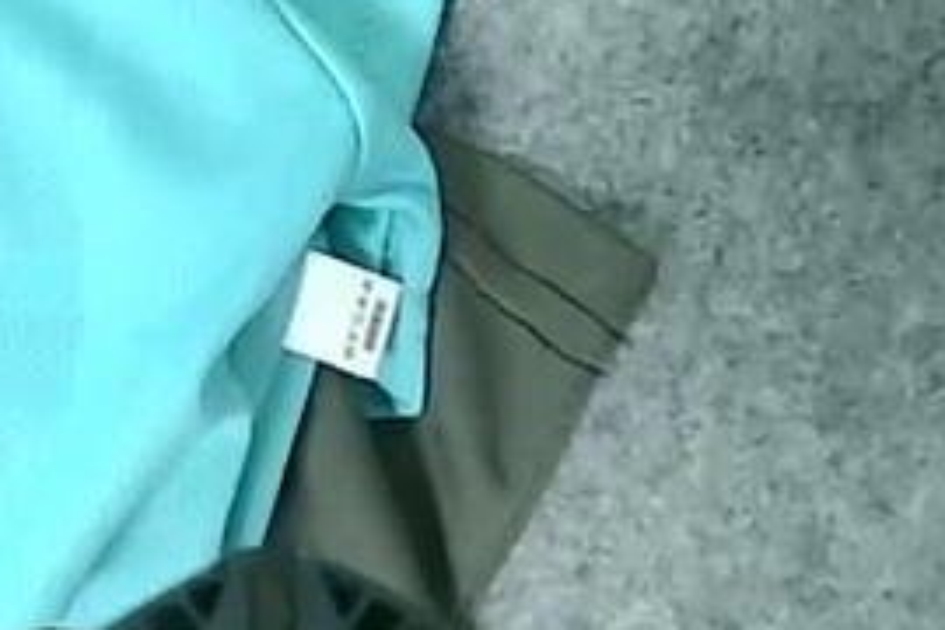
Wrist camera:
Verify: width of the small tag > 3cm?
No
